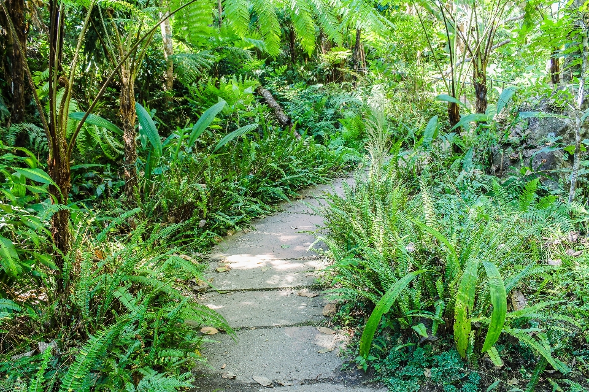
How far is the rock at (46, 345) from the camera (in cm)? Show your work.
Edges: (38, 347), (56, 347)
True span ≈ 8.7 cm
Apparent span = 56 - 38 = 18 px
Focal length ≈ 390 px
Depth = focal length × true span / apparent span = 390 × 8.7 / 18 = 188.5 cm
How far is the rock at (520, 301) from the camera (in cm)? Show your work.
Edges: (518, 290), (518, 310)
True span ≈ 11.6 cm
Apparent span = 310 - 290 = 20 px
Depth = focal length × true span / apparent span = 390 × 11.6 / 20 = 226.2 cm
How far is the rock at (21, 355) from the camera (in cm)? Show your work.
Edges: (11, 358), (35, 351)
True span ≈ 11.7 cm
Apparent span = √((35 - 11)² + (358 - 351)²) = 25 px
Depth = focal length × true span / apparent span = 390 × 11.7 / 25 = 182.5 cm
